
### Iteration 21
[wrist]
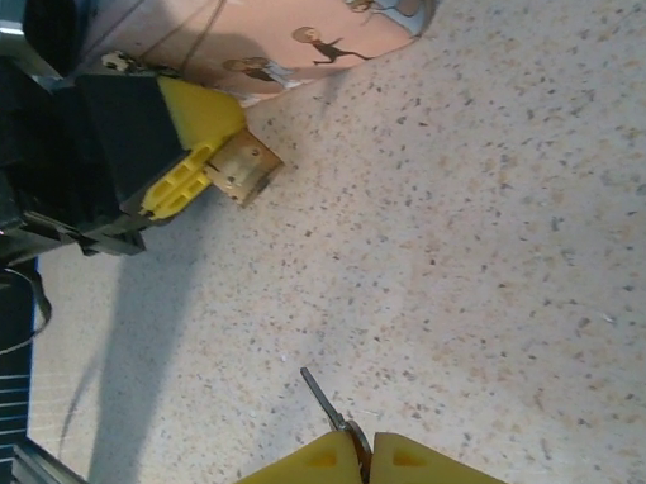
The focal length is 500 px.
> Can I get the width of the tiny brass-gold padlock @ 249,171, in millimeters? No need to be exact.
about 30 millimetres

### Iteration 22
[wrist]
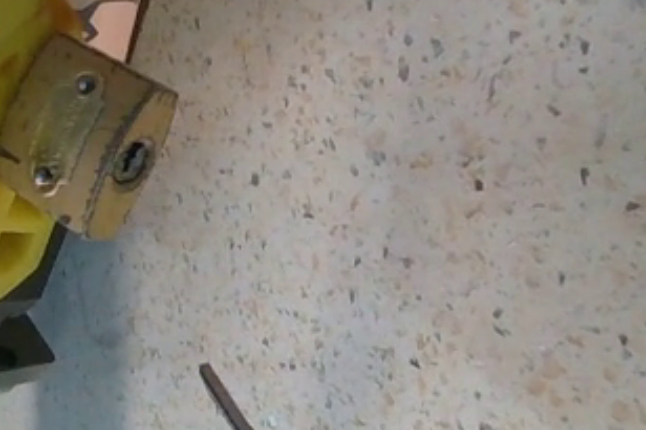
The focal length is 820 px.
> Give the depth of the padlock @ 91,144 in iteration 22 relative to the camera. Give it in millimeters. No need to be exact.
about 139 millimetres
